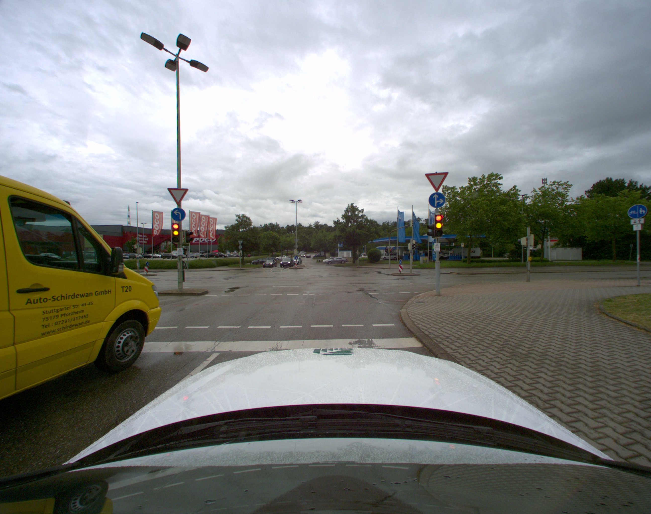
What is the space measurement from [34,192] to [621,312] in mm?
9984

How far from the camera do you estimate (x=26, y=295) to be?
88.0 inches

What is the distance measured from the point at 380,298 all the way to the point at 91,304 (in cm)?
799

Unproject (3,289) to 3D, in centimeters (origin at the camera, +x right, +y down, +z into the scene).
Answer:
(-279, 29, 208)

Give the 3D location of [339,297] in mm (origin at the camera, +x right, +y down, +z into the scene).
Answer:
(375, 1600, 9378)

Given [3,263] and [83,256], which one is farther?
[83,256]

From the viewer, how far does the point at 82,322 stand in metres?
2.75

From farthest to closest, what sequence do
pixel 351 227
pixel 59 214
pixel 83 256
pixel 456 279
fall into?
pixel 351 227, pixel 456 279, pixel 83 256, pixel 59 214

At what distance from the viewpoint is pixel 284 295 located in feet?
33.3

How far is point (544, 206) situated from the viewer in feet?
112

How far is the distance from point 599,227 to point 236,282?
5878cm

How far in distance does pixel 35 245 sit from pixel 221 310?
5150mm

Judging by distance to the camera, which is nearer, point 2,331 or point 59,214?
point 2,331

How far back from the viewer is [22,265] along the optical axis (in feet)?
7.28

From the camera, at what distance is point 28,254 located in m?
2.25

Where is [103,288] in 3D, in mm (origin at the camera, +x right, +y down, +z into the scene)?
(-2805, 405, 3022)

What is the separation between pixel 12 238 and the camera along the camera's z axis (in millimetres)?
2150

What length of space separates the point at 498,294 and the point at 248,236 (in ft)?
133

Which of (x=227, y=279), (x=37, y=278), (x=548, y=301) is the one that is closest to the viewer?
(x=37, y=278)

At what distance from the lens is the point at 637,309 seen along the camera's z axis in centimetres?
545

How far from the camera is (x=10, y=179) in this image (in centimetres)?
222

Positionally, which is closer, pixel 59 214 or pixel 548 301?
pixel 59 214

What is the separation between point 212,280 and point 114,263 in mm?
15222
